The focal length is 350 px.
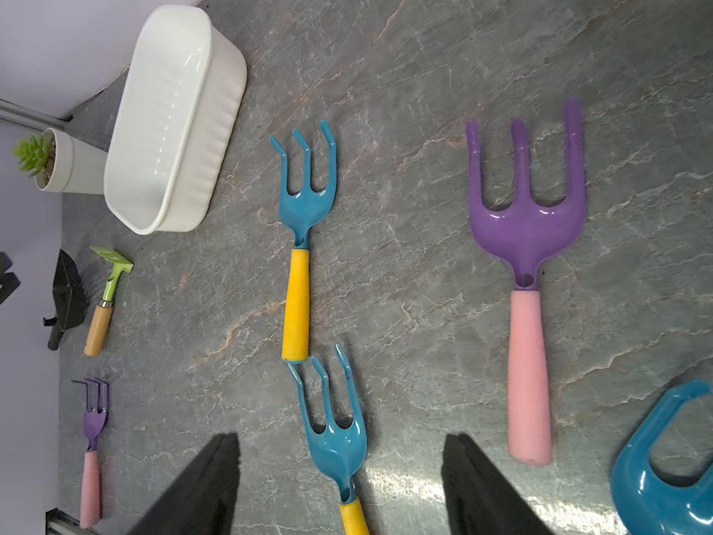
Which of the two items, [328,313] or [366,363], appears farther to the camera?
[328,313]

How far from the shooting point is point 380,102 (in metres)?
0.31

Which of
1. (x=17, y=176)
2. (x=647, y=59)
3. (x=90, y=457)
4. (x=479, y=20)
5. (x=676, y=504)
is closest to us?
(x=676, y=504)

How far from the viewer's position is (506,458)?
252 mm

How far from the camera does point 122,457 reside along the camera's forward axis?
498 mm

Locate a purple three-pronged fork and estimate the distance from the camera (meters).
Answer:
(528,228), 0.243 meters

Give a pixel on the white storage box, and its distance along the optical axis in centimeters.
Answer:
(161, 120), 45.4 centimeters

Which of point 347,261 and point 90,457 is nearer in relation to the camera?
point 347,261

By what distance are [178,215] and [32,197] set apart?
501 mm

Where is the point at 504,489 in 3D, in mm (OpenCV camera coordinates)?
(31, 44, 76)

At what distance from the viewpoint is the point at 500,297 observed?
0.850 feet

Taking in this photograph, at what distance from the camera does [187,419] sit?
425 millimetres

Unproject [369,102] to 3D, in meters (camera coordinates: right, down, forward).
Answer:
(0.011, -0.143, 0.319)

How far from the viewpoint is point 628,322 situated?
0.22 m

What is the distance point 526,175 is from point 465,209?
4.6 cm

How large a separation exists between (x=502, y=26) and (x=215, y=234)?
34.9cm

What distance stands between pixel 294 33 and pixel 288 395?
1.185 feet

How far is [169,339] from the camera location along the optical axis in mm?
453

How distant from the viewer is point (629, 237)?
8.83 inches
